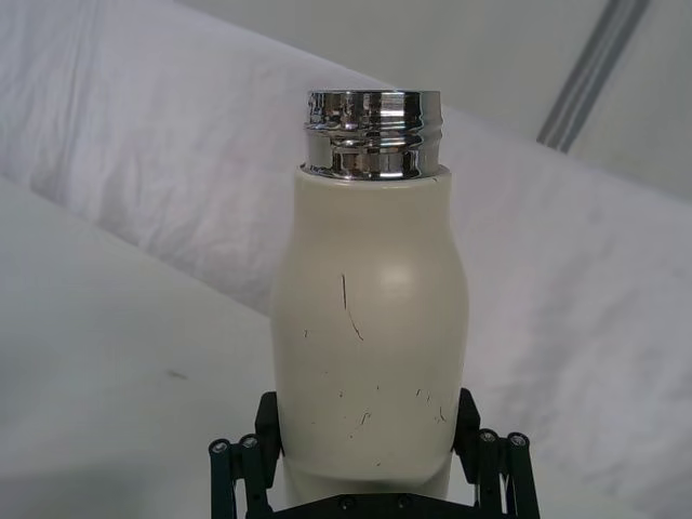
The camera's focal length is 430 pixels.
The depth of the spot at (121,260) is 530 mm.
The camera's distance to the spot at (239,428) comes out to 354 mm.
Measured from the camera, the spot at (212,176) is 588 mm away.
